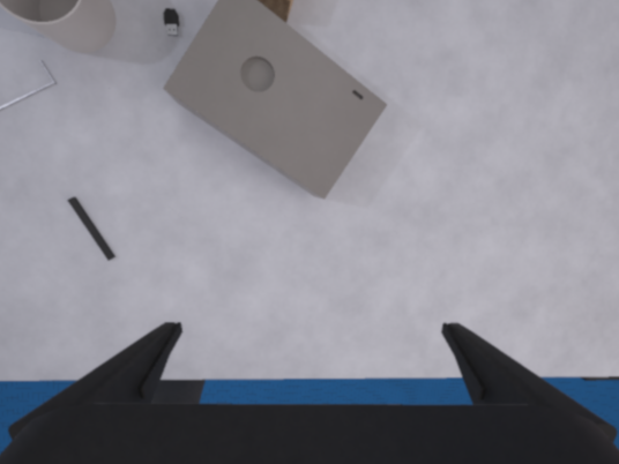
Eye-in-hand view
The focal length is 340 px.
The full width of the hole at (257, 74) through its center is 3.8 cm.
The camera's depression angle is 78 degrees.
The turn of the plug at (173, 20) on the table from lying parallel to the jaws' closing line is 88 degrees.
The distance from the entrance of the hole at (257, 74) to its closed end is 0.9 cm.
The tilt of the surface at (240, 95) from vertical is 90 degrees.
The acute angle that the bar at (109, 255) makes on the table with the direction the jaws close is 63 degrees.
